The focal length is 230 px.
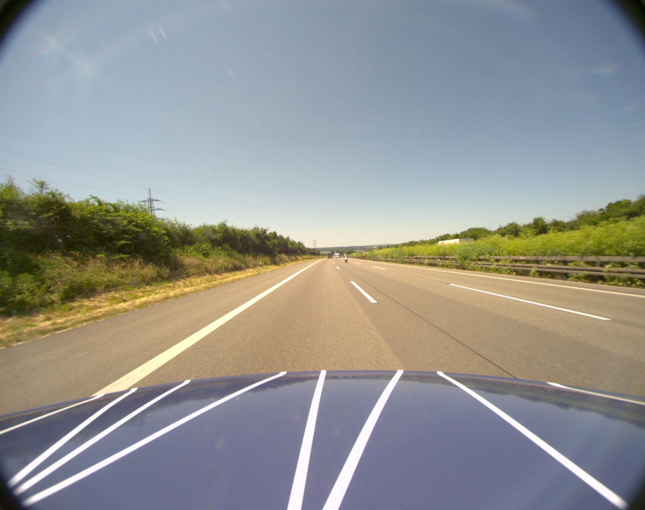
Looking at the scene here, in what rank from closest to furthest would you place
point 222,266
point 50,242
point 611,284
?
point 611,284 < point 50,242 < point 222,266

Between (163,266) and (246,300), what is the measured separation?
9190 mm

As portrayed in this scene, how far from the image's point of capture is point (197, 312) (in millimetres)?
7207

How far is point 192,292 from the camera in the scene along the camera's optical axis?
1120 centimetres

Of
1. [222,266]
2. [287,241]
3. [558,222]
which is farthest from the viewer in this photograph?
[287,241]

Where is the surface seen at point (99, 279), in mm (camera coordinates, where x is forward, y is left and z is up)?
(9622, 9544, -926)

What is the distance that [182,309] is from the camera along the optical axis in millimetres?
7623

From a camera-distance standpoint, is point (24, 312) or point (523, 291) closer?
point (24, 312)

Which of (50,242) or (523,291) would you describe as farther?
(50,242)

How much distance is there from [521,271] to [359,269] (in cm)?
1380

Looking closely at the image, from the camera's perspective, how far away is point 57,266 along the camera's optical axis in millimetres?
8886

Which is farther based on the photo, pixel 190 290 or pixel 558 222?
pixel 558 222

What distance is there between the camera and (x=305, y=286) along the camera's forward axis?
1211cm

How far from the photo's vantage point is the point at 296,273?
69.8ft

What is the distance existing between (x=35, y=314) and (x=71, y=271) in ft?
8.06

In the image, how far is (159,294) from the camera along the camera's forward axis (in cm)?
1108

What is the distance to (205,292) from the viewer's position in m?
11.2

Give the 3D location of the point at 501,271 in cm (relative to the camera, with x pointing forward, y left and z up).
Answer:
(1323, -1040, -82)

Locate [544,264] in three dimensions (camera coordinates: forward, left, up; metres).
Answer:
(11.20, -10.92, -0.36)

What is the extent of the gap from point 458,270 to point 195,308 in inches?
732

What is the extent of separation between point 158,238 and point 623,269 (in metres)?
23.6

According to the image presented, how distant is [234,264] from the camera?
2366 cm

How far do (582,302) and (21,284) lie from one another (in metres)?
17.6
